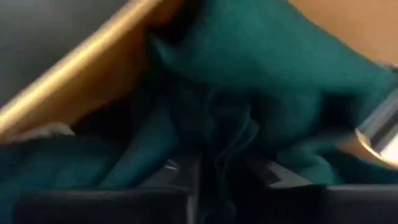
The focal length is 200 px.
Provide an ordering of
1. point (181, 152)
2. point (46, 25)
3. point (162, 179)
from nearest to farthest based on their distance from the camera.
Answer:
point (162, 179)
point (181, 152)
point (46, 25)

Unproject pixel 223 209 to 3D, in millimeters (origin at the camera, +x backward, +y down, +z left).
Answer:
(-88, 42, -11)

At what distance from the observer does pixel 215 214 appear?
0.089m

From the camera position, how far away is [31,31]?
11.2cm

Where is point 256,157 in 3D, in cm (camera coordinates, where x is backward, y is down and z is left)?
(-7.8, 1.7, -2.2)

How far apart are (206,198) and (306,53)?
7.1 centimetres

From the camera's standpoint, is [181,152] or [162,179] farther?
[181,152]

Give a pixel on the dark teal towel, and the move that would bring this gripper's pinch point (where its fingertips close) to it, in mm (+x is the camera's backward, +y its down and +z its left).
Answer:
(220,145), offset (22, -4, 1)

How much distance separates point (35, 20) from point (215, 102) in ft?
0.365

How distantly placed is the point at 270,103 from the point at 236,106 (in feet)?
0.045

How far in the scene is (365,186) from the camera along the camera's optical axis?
1.43 inches

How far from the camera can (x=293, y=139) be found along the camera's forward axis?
0.086 meters

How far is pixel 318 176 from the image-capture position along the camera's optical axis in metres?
0.087

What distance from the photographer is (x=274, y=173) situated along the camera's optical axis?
0.065 m

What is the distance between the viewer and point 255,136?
3.43 inches

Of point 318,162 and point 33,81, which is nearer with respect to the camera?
point 318,162

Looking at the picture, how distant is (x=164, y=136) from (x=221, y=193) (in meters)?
0.035

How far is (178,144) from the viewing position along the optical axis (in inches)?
3.45
